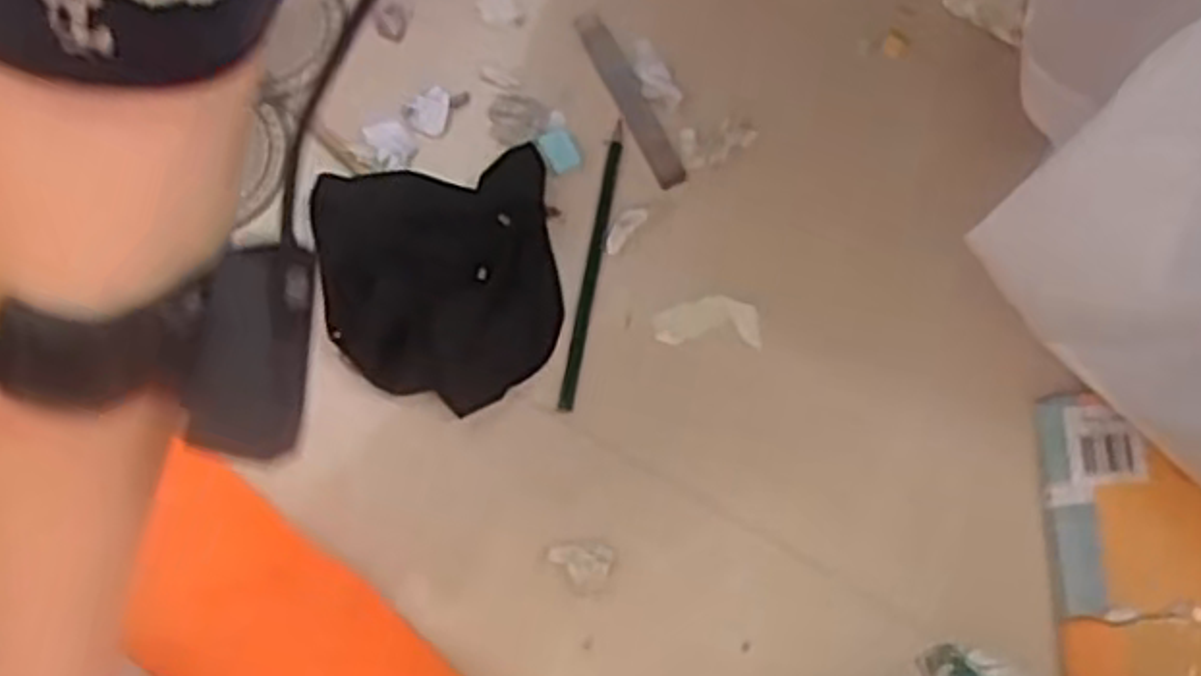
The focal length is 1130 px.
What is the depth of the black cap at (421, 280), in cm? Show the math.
Edges: (487, 167), (487, 408)
True size across the line of sight ≈ 12.3 cm
Size in the image = 408 - 167 = 241 px
Depth = focal length × true size / size in the image = 1130 × 12.3 / 241 = 57.7 cm
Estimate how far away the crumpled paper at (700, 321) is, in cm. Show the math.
Edges: (654, 318), (760, 322)
True size across the line of sight ≈ 5.5 cm
Size in the image = √((760 - 654)² + (322 - 318)²) = 106 px
Depth = focal length × true size / size in the image = 1130 × 5.5 / 106 = 58.6 cm
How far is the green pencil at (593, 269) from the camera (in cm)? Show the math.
Edges: (622, 122), (563, 411)
True size across the line of sight ≈ 15.2 cm
Size in the image = √((622 - 563)² + (411 - 122)²) = 295 px
Depth = focal length × true size / size in the image = 1130 × 15.2 / 295 = 58.2 cm
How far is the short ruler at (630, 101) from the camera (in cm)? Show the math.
Edges: (586, 14), (676, 185)
True size across the line of sight ≈ 10.5 cm
Size in the image = √((676 - 586)² + (185 - 14)²) = 193 px
Depth = focal length × true size / size in the image = 1130 × 10.5 / 193 = 61.5 cm
